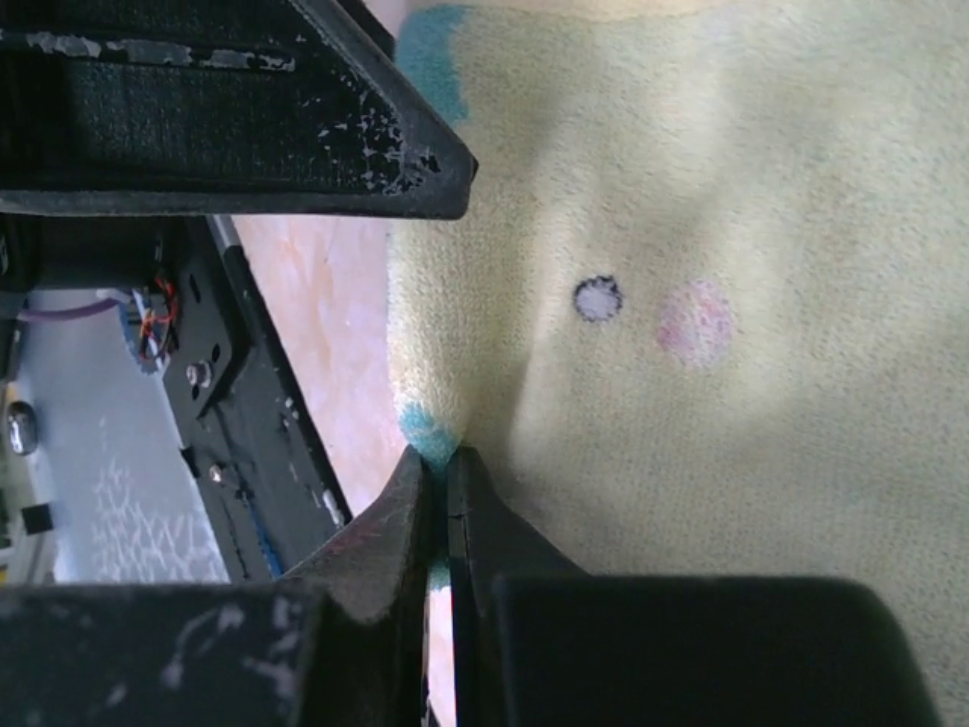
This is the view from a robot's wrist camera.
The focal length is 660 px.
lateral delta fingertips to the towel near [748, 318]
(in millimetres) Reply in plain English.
The off-center distance of the towel from the gripper centerline is 57 mm right.
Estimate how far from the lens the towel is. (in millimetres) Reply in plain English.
In this image, the depth of the towel is roughly 122 mm.
